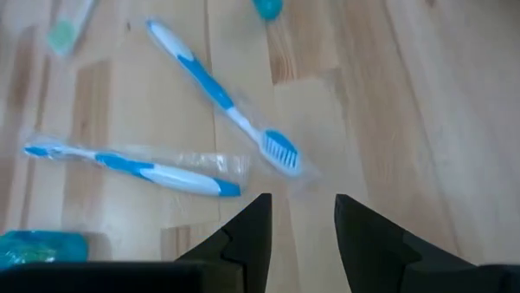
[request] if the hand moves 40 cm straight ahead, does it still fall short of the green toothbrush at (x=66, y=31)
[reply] no
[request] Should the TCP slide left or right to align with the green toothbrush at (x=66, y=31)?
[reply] left
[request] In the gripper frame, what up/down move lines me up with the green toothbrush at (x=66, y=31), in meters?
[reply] up 0.074 m
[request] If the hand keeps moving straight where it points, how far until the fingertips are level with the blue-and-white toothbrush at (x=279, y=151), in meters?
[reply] approximately 0.056 m
